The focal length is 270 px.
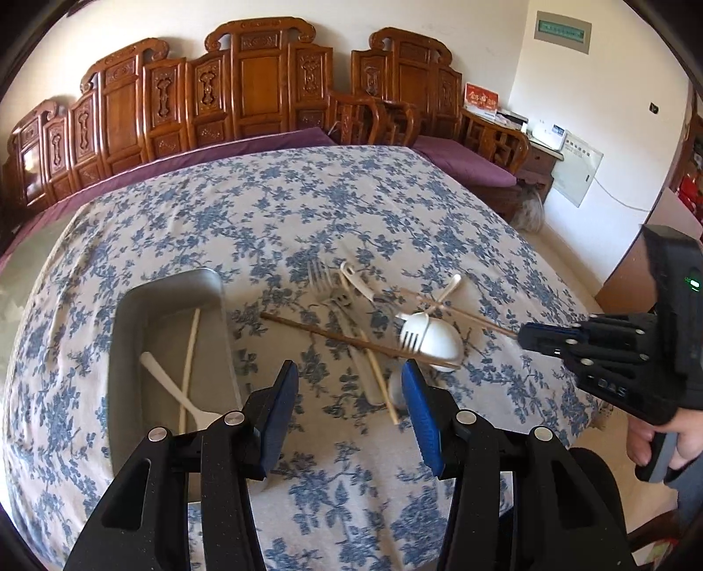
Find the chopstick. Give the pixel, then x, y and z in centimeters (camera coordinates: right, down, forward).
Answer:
[462,313], at (13.3, 1.7, 30.7)

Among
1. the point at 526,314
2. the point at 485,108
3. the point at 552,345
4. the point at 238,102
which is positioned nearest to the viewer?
the point at 552,345

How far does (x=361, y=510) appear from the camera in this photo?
16.3 cm

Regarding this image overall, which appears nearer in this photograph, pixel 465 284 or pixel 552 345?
pixel 552 345

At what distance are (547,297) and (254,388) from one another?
426 millimetres

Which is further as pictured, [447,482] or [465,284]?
[465,284]

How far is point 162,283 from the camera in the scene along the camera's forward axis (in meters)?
0.23

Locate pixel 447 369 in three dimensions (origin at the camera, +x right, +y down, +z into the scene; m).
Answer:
(0.095, 0.070, 0.250)

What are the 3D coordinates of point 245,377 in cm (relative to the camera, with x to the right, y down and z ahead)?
(-9.7, 7.2, 22.8)

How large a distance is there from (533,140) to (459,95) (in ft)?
1.72

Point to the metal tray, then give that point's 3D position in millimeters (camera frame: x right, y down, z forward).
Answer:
[128, 334], at (-225, 36, 202)

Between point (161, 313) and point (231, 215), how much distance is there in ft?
0.69

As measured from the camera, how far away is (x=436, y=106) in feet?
3.98

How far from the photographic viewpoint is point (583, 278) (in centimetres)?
126.0

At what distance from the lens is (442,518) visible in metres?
0.16

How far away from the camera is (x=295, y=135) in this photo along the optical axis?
103.7cm

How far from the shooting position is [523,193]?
4.571 ft

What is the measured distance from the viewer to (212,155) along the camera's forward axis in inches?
34.52

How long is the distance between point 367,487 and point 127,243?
486 millimetres
